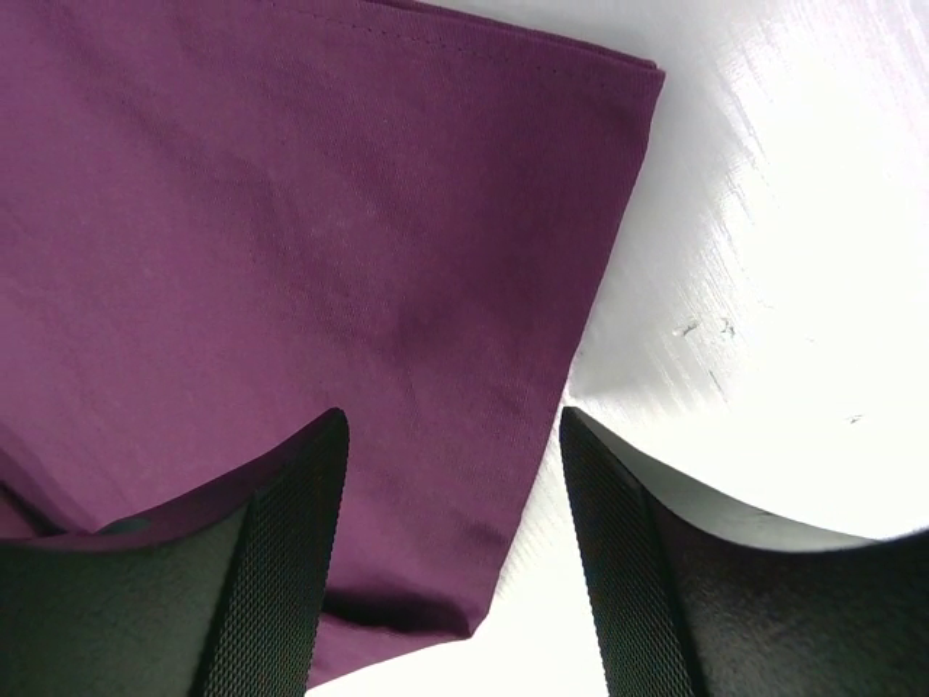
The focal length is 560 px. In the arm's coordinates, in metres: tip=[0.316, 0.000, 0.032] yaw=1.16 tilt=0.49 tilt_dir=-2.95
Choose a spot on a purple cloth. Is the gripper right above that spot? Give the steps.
Purple cloth: pixel (282, 211)
Spot straight below the gripper: (469, 394)
Gap right in the picture ≈ -0.052 m
Gap up in the picture ≈ 0.049 m
Picture right, in the arm's axes = (cos(yaw), sin(yaw)) = (cos(1.16), sin(1.16)) = (0.399, 0.917)
Picture up, in the arm's axes = (-sin(yaw), cos(yaw)) = (-0.917, 0.399)
Move = gap right × picture right + gap up × picture up = -0.052 × (0.399, 0.917) + 0.049 × (-0.917, 0.399) = (-0.066, -0.028) m
New position = tip + move = (0.316, 0.000) + (-0.066, -0.028) = (0.250, -0.028) m
Length of the move = √((-0.066)² + (-0.028)²) = 0.072 m
Lined up (within 0.02 m)? 0.072 ≥ 0.02, so no
